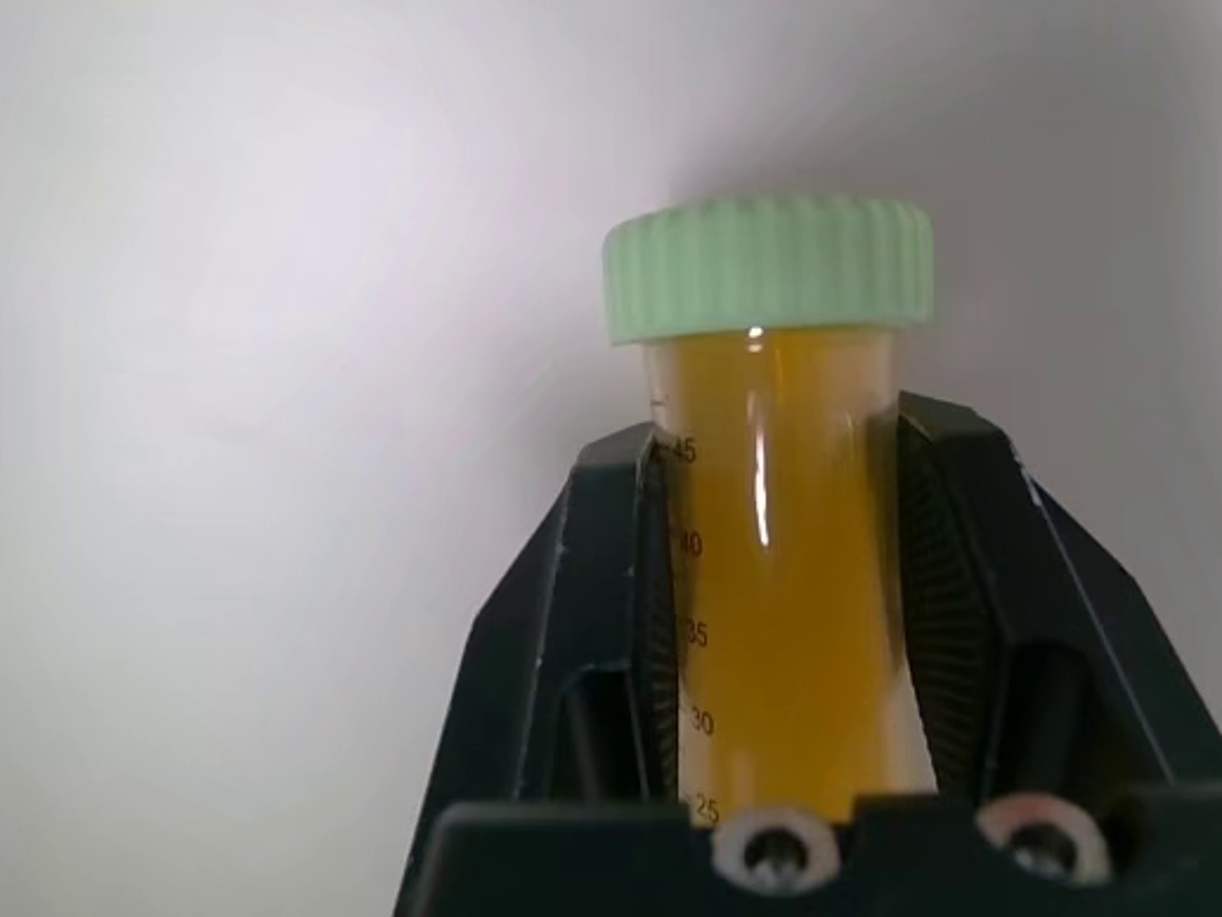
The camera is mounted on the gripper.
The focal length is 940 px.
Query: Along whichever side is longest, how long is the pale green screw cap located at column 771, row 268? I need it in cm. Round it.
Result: around 3 cm
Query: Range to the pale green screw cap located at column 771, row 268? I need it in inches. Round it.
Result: around 3 in
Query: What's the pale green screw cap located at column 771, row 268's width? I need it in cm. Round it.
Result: around 1 cm
